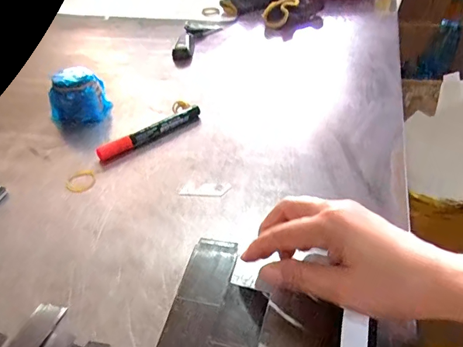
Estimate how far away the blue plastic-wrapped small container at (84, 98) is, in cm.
54.8
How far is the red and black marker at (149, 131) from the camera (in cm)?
50.3
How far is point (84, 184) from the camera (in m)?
0.443
